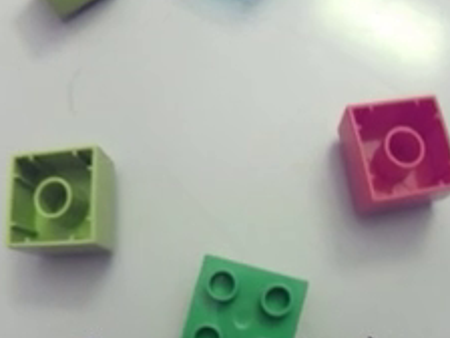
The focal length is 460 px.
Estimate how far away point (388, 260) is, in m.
0.147
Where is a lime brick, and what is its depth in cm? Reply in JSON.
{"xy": [57, 198], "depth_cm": 14.4}
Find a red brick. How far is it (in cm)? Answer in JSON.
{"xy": [400, 149], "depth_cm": 13.7}
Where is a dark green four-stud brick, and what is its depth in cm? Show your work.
Pixel: (248, 318)
Endpoints: (189, 304), (293, 334)
Size in pixels = √((293 - 189)² + (334 - 304)²) = 108 px
Physical size ≈ 3.1 cm
Distance from the camera = focal length × physical size / size in pixels = 460 × 3.1 / 108 = 13.2 cm
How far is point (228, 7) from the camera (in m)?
0.167
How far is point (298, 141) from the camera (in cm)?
15.6
